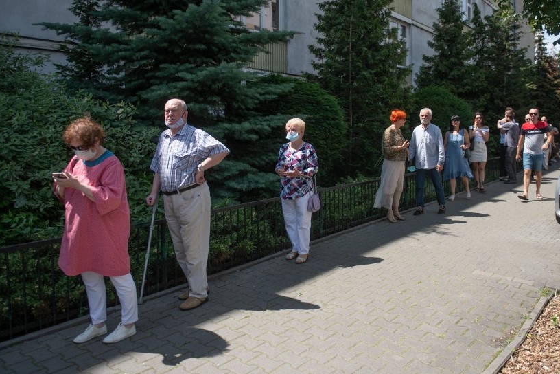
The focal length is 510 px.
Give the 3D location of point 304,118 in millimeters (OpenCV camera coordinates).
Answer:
(419, -1174, 8772)

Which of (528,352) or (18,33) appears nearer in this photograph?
(528,352)

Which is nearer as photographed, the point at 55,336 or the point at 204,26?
the point at 55,336

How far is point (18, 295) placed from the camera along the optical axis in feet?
14.0

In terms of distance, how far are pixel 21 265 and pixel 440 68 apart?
16690mm

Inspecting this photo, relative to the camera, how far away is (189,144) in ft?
15.0

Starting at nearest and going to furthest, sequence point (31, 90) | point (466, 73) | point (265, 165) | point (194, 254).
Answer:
point (194, 254), point (31, 90), point (265, 165), point (466, 73)

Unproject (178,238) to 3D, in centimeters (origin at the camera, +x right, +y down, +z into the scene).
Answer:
(-96, 48, 482)

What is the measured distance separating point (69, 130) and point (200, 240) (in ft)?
5.05

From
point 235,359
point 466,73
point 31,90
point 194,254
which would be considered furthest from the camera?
point 466,73

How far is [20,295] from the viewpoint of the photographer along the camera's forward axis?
4270mm

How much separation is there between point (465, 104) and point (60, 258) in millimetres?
14122

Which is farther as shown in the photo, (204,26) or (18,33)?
(18,33)

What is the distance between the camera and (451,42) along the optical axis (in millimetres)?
18438

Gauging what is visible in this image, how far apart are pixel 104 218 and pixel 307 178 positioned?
281cm

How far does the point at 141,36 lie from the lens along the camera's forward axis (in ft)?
23.3

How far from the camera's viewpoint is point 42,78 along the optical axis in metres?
7.16

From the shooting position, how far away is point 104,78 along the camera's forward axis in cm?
762

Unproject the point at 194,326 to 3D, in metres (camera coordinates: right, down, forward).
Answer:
(-0.73, 1.19, 4.39)

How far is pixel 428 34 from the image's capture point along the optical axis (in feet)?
77.2

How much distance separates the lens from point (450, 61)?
59.7ft

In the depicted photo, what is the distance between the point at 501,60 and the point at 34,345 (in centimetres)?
2086

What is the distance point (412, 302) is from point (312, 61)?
790 centimetres
